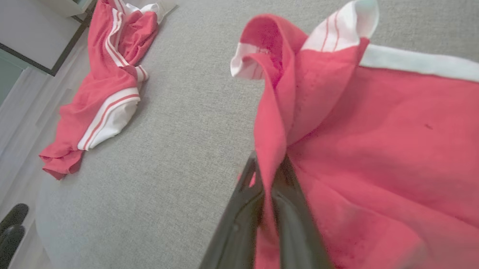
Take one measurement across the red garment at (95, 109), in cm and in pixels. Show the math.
Real size: about 28.8 cm
Edge pixels: (72, 172), (134, 7)
Size in pixels = sqrt((134 - 72)^2 + (172 - 7)^2) = 176 px
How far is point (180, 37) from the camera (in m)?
0.339
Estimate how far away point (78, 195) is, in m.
0.320
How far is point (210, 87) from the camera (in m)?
0.255
